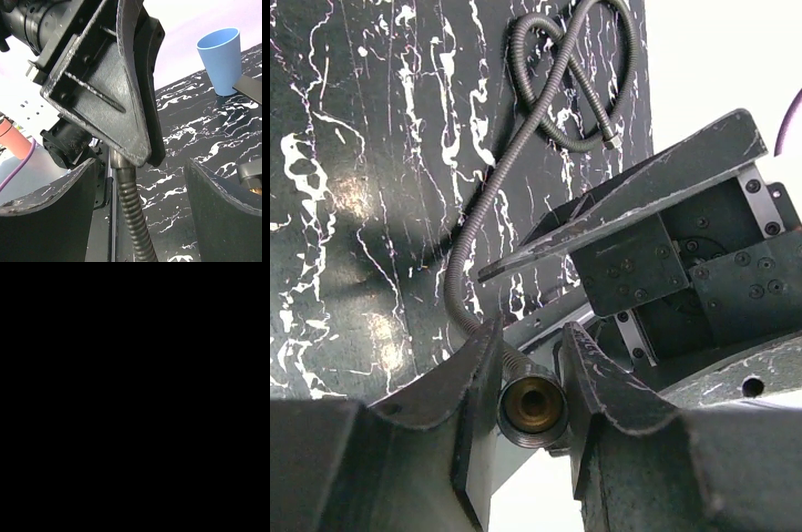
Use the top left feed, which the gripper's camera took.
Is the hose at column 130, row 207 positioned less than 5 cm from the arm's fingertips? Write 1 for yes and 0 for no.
1
